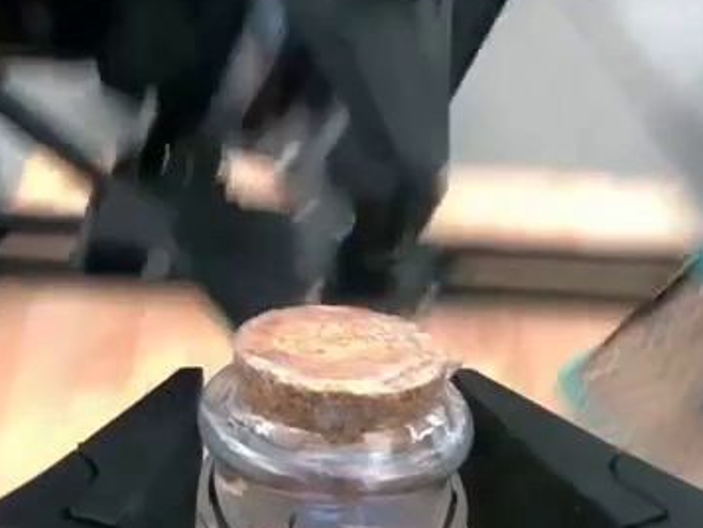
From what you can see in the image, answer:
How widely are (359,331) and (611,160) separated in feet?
8.16

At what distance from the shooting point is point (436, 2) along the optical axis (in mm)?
141

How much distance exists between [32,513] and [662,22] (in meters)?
3.66

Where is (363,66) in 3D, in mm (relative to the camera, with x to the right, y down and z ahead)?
(2, -36, 120)

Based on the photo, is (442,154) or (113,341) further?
(113,341)

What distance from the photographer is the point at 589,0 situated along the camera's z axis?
324.1cm

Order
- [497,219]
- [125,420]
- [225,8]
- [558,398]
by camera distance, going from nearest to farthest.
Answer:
1. [125,420]
2. [225,8]
3. [558,398]
4. [497,219]

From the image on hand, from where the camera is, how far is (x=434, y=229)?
0.67 m

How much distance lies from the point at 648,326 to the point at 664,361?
1.11 inches

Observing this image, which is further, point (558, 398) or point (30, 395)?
point (558, 398)

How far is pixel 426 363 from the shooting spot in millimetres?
80

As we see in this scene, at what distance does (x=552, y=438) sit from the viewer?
8.2cm

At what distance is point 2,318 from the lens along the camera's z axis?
0.52 meters

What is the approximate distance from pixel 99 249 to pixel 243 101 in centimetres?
7.0

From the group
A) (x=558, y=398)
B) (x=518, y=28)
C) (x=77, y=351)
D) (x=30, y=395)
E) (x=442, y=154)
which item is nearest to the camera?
(x=442, y=154)

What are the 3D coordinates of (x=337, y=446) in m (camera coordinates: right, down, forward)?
(-0.002, 0.021, 0.074)

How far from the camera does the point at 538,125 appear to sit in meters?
2.45

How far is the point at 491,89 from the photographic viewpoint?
100.46 inches

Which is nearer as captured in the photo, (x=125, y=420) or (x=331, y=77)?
(x=125, y=420)

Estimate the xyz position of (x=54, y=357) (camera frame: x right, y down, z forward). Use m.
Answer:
(-0.248, 0.078, 0.505)

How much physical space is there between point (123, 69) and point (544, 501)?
0.15 metres

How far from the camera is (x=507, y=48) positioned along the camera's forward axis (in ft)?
9.19
